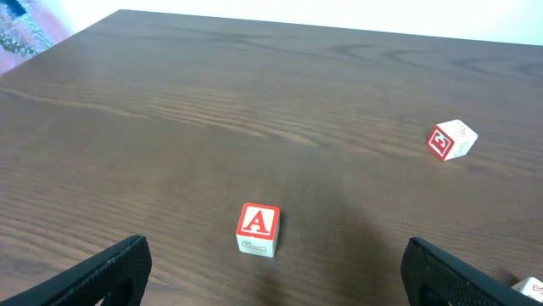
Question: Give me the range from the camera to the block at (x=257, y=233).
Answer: Around 8.4 in.

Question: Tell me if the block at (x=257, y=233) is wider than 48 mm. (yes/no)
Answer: no

